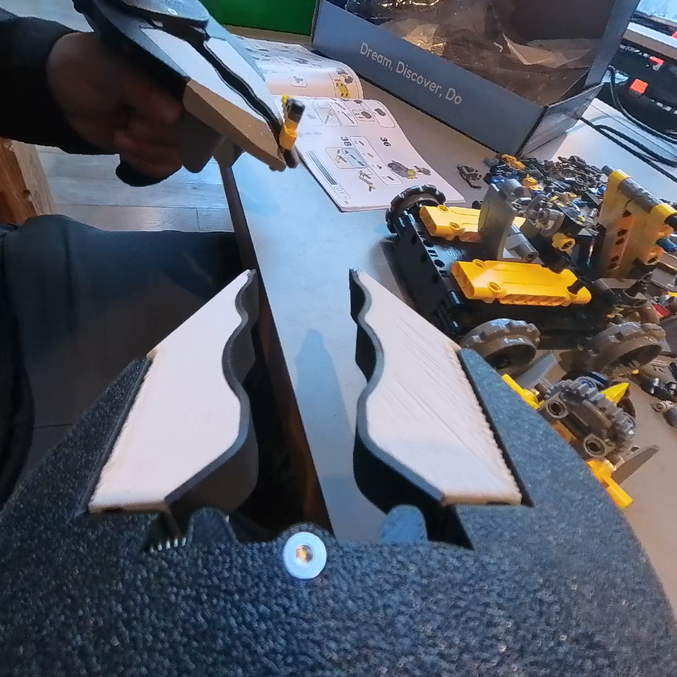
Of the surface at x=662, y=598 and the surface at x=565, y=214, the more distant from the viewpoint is the surface at x=565, y=214.
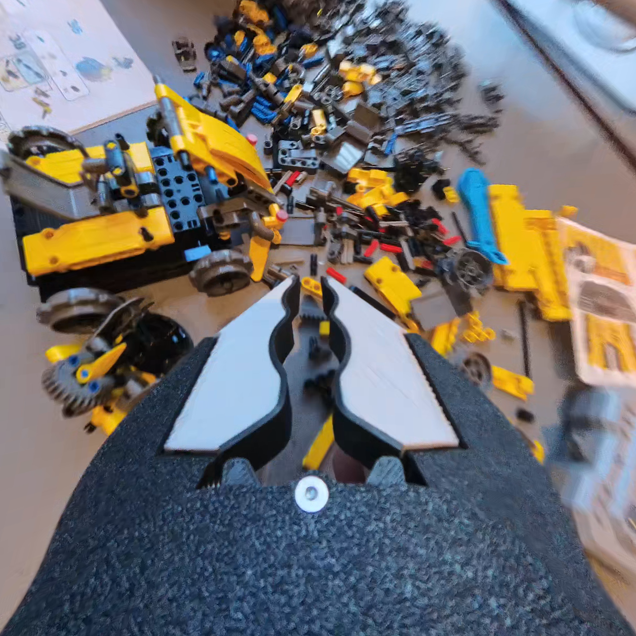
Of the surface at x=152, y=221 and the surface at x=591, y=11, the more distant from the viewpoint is the surface at x=591, y=11.
